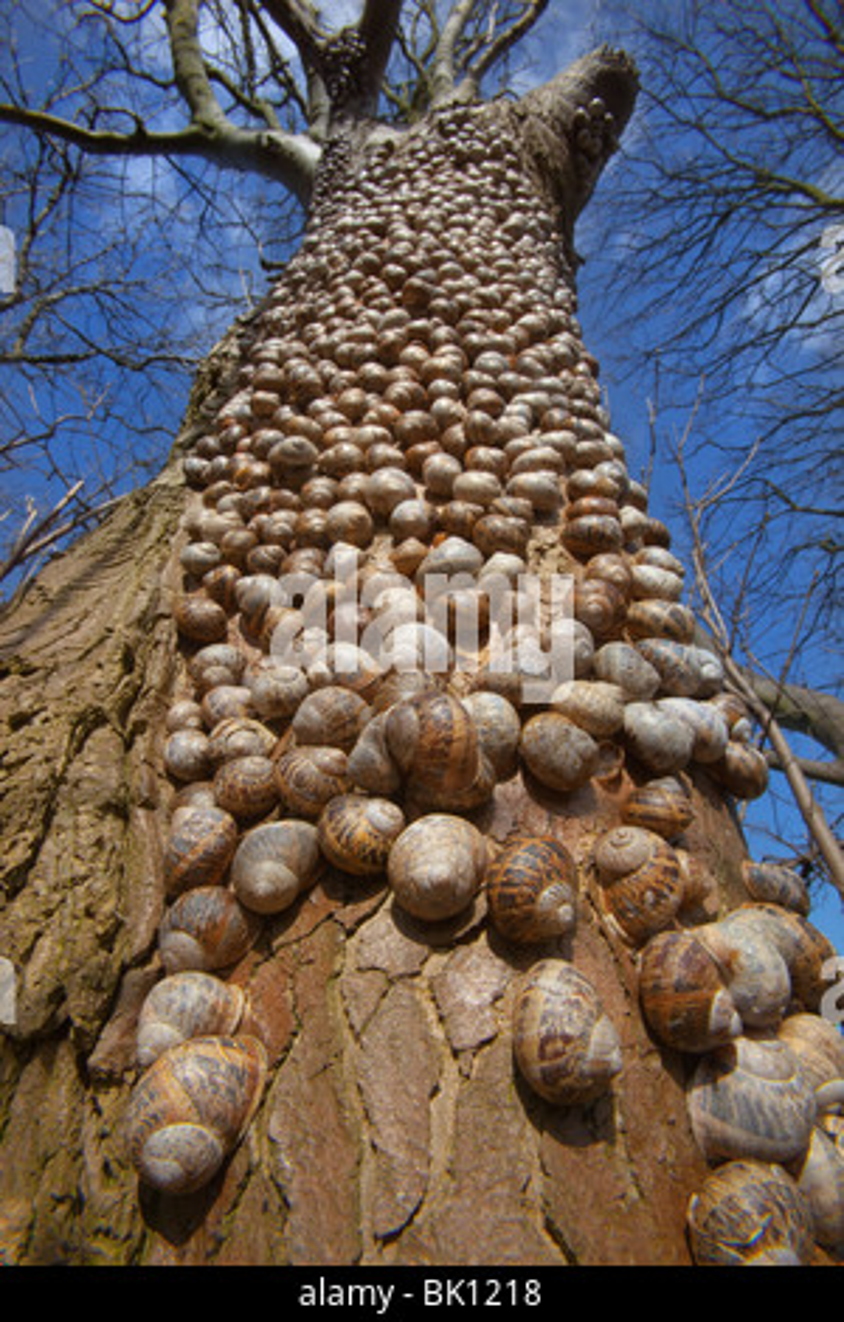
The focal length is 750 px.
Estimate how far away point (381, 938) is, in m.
0.162
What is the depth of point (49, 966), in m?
0.172
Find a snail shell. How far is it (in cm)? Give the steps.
Location: (192, 1109)
Opposite edges: (144, 1182), (243, 1039)
Size in the image = sqrt((243 - 144)^2 + (1182 - 1039)^2) = 174 px
True size ≈ 3.3 cm
Depth = focal length * true size / size in the image = 750 * 3.3 / 174 = 14.2 cm
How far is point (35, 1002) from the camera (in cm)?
16.7
